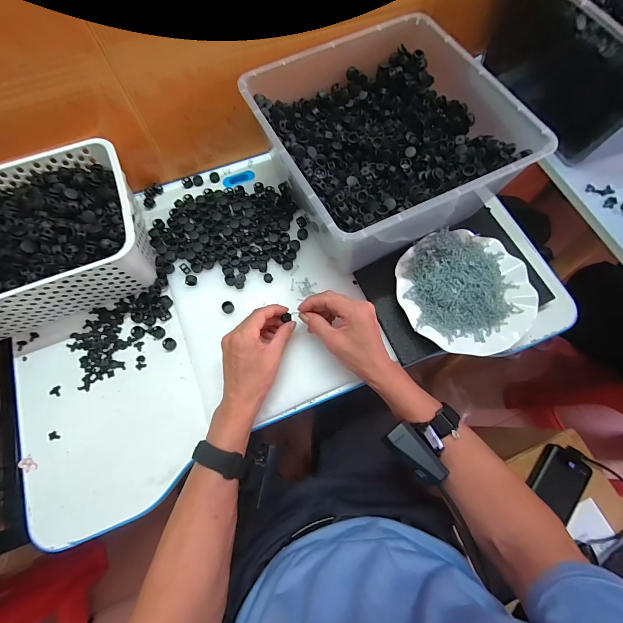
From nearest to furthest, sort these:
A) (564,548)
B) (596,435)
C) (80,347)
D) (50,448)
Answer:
1. (564,548)
2. (50,448)
3. (80,347)
4. (596,435)

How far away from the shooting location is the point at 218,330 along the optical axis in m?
0.457

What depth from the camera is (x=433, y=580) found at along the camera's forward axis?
29.9cm

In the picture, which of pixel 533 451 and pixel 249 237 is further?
pixel 533 451

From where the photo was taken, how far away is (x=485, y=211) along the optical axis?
512 millimetres

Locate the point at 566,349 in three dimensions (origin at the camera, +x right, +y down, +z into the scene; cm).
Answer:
(78.8, 11.7, 98.5)

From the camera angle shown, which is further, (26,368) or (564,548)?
(26,368)

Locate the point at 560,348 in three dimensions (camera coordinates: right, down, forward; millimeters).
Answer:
(793, 117, 1012)

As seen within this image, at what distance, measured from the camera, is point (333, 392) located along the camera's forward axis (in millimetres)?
431

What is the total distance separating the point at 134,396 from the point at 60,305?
0.524 feet

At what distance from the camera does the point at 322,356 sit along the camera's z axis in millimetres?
448

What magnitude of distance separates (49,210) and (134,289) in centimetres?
13.9

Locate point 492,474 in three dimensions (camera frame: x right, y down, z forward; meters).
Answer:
(0.195, 0.175, 0.340)

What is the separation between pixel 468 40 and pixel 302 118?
0.329 meters

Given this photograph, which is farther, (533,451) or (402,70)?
(533,451)

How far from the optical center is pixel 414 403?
1.226ft

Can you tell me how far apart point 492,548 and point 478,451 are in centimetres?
9.3

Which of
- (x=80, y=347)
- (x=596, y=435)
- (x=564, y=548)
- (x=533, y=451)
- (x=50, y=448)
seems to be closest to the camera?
(x=564, y=548)

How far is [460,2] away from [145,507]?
34.24 inches

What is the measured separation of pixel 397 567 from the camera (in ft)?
1.021

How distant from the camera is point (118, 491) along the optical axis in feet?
1.278

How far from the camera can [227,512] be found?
335 millimetres

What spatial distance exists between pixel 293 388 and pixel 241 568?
24.8 centimetres
